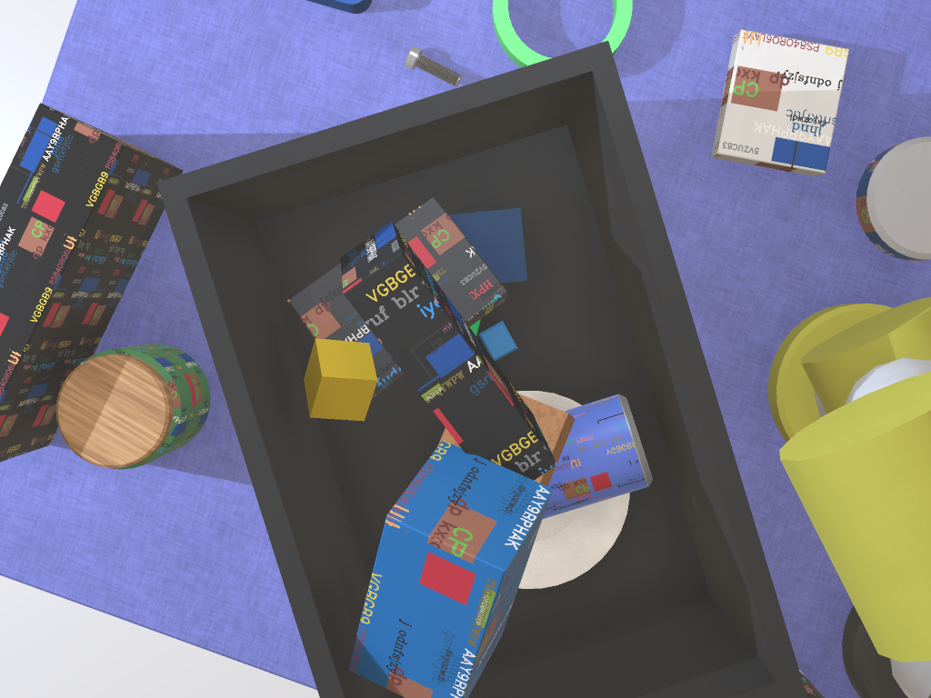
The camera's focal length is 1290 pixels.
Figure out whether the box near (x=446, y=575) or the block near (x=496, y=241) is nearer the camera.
The box is nearer the lens.

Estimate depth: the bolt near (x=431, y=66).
0.911 m or so.

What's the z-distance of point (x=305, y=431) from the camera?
Point (x=305, y=431) sits about 0.859 m away.

